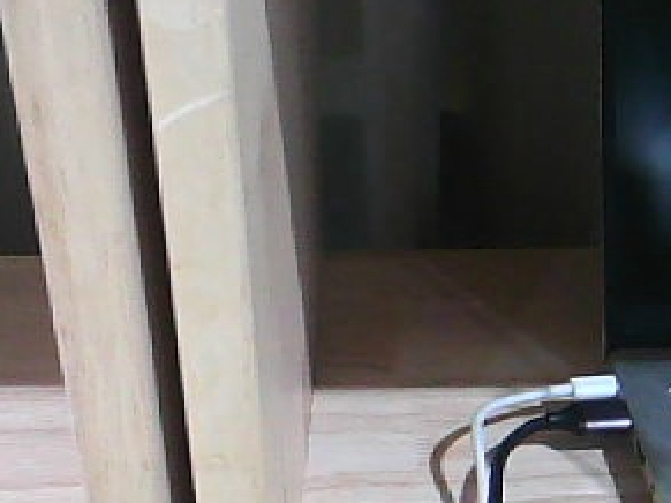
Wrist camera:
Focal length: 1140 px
How far into the scene is the surface at column 653, row 497, counting from the camera?
A. 7 inches
B. 14 inches
C. 31 inches
B.
What distance is the surface at column 70, row 185 from the camera at?
A. 31 inches
B. 9 inches
C. 14 inches
D. 21 inches
B.
How far back from the lens is the surface at column 187, row 284?
A. 20 inches
B. 43 inches
C. 10 inches
D. 5 inches
C.
If you stretched a string from the surface at column 187, row 284 straight to the surface at column 653, row 497, how long would it be?
A. 4 inches
B. 8 inches
B.
From the camera, how far is the surface at column 466, row 432?
A. 29 inches
B. 16 inches
B.
I need to know if the surface at column 328, row 437 is closer than 30 inches to the camera.
A. No
B. Yes
B.
